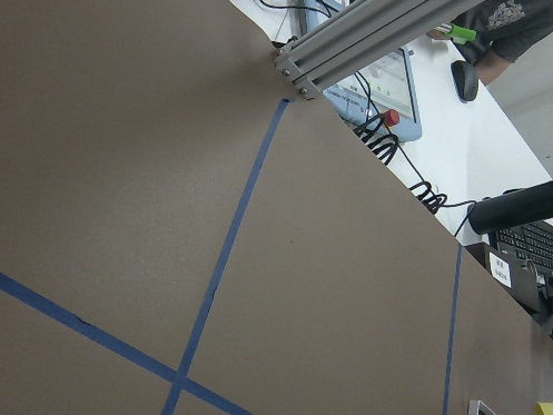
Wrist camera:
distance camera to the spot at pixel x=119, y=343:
393 millimeters
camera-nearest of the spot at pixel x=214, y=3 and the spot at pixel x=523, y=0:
the spot at pixel x=214, y=3
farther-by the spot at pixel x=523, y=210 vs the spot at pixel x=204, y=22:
491 millimeters
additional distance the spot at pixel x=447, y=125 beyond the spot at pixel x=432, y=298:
437 millimeters
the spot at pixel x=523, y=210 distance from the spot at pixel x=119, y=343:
898 millimeters
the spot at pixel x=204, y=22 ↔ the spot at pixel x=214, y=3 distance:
35 millimeters
